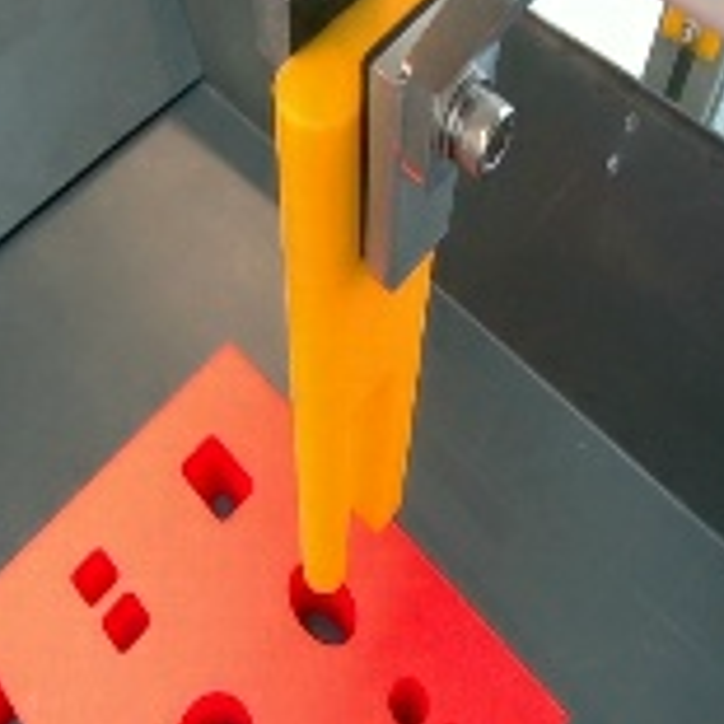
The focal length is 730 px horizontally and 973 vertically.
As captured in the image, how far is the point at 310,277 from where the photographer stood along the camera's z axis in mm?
151

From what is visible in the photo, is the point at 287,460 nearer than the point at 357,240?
No

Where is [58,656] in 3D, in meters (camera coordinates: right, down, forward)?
(-0.141, 0.103, 0.331)

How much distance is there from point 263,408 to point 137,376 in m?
0.111

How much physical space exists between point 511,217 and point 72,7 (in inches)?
13.12

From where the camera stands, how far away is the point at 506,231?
458 millimetres

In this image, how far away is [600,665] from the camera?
397mm

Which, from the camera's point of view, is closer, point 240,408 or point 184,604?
point 184,604

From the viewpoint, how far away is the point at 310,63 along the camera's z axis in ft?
0.426

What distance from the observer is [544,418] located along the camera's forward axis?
0.465 meters

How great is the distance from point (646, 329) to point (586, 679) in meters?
0.149

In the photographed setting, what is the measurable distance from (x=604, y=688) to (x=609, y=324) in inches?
6.05

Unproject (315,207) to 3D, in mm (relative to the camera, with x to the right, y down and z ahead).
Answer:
(-9, -22, 138)

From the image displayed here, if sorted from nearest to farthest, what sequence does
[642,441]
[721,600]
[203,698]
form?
[203,698], [721,600], [642,441]

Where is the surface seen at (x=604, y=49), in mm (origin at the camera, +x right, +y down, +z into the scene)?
(137, -133, 417)

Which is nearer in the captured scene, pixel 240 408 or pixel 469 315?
pixel 240 408

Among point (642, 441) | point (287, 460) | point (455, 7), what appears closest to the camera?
point (455, 7)

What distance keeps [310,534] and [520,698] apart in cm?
16.4

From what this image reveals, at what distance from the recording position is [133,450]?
38.1 centimetres

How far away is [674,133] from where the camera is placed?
0.378 metres

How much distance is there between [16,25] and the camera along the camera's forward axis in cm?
49.2

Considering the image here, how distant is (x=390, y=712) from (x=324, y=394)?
19.3cm

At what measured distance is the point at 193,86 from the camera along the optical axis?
58.8 cm
